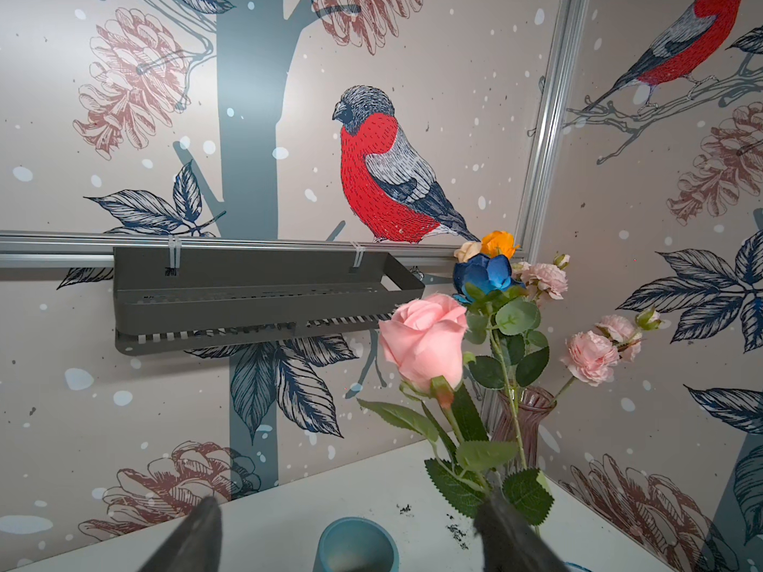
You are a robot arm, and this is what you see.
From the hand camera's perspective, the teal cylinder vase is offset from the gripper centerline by 277 mm down.
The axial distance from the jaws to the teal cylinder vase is 145 mm.
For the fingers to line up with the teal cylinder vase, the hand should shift 21 mm right.
